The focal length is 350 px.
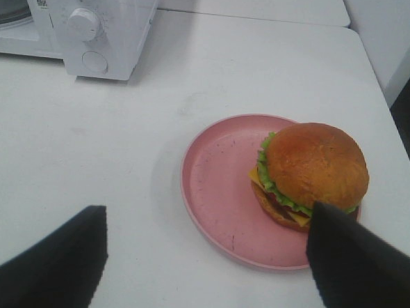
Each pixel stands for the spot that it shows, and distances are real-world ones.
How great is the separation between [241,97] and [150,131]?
15.3 cm

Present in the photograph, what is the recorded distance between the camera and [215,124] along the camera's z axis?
1.486 feet

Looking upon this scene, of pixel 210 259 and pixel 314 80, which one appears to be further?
pixel 314 80

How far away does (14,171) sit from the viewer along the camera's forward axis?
424 millimetres

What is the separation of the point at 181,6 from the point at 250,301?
57.1cm

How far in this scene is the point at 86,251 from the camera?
0.328 ft

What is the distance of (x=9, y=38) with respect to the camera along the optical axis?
0.50 metres

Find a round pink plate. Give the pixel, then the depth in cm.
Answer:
[222,187], 41.6 cm

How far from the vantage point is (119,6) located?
42.7cm

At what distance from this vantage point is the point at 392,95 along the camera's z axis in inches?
22.73

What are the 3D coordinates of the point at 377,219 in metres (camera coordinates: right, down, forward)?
(0.200, 0.076, 0.408)

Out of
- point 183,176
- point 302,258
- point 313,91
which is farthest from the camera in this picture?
point 313,91

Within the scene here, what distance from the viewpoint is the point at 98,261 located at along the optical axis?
110 millimetres

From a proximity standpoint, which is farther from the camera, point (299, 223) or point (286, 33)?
point (286, 33)

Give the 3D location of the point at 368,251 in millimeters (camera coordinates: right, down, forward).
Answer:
(40, 24, 86)

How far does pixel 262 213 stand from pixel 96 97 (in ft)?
0.97

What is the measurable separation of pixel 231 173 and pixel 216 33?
327mm

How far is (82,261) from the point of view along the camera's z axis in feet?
0.32
